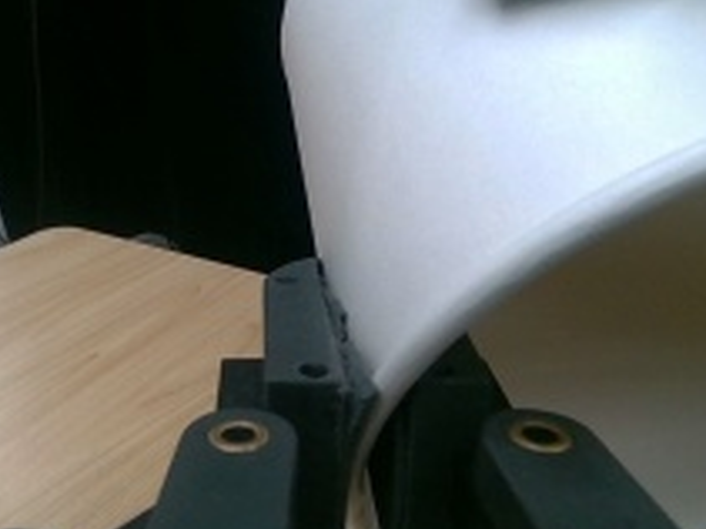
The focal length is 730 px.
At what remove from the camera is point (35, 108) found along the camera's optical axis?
4.245ft

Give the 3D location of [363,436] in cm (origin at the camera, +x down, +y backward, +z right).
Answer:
(2.0, -8.4, 0.1)

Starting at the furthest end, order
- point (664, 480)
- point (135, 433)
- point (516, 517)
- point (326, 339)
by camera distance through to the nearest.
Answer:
point (135, 433) → point (664, 480) → point (326, 339) → point (516, 517)

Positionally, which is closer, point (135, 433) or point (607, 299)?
point (607, 299)

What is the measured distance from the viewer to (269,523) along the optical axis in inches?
2.34

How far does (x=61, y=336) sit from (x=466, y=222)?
39.0 cm

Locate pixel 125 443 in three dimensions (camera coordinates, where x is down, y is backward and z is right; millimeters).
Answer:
(84, -330, -107)

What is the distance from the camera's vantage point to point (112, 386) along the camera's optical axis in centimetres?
37.1

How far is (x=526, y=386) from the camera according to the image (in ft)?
0.596

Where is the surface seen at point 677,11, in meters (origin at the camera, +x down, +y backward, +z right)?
(-0.026, -0.081, 0.034)

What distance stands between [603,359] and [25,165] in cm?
137.7

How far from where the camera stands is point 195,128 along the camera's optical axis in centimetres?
121.4

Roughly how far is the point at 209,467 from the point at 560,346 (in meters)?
0.130

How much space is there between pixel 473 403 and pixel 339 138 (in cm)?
5.3

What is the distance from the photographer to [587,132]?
7.4cm

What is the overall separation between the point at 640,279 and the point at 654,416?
0.102ft

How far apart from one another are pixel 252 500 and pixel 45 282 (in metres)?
0.466

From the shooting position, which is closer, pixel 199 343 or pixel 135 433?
pixel 135 433

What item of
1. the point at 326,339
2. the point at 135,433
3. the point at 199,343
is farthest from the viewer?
the point at 199,343

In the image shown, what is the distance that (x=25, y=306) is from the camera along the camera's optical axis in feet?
1.478

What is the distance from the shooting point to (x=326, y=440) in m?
0.080

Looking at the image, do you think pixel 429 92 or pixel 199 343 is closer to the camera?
pixel 429 92

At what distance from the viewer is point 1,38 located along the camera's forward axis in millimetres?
1250
